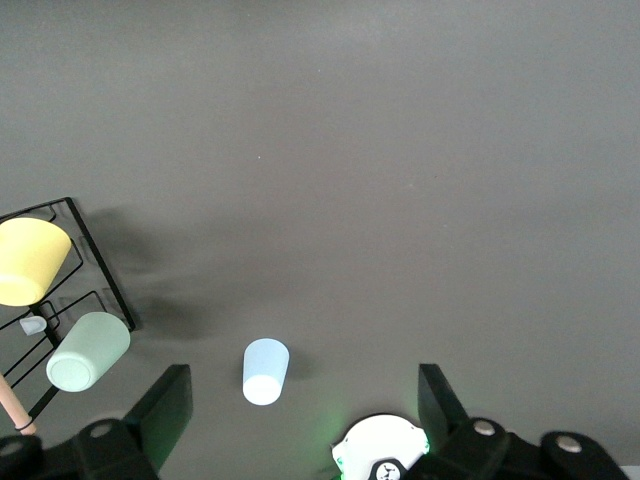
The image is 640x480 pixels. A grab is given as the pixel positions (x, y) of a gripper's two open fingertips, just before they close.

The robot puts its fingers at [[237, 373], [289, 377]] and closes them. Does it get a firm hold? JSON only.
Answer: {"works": true}

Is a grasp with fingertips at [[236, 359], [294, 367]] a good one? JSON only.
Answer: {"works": false, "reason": "slips"}

